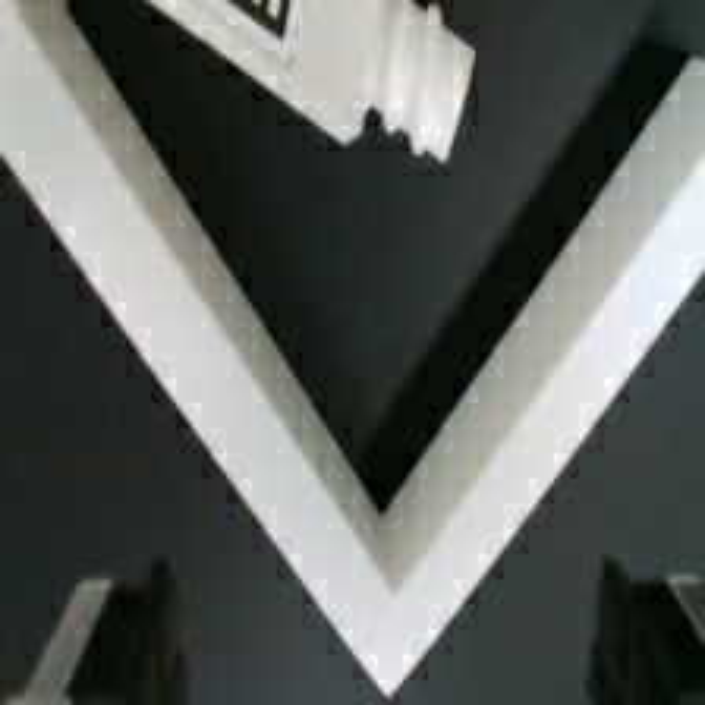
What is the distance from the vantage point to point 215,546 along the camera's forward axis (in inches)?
7.90

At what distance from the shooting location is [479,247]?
0.612 ft

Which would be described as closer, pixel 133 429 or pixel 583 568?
pixel 133 429

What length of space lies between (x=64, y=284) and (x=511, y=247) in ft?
0.53

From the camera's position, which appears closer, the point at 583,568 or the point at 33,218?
the point at 33,218

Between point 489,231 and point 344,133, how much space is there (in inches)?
2.78

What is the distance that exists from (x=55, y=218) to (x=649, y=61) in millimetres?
198

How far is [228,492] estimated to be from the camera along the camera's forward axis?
196 millimetres

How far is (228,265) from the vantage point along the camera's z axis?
0.18 metres

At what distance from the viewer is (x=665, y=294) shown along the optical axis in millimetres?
165

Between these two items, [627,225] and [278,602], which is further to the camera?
[278,602]

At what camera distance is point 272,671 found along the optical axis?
0.22 meters

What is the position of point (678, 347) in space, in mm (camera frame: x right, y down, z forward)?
(133, 0, 207)

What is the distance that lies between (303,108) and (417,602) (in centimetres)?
10.7

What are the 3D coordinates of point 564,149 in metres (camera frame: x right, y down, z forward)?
(0.076, -0.041, 0.183)

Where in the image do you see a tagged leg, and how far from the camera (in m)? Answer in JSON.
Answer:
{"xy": [379, 77], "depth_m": 0.144}

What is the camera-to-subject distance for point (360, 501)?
0.629ft

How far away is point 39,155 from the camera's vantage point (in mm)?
135
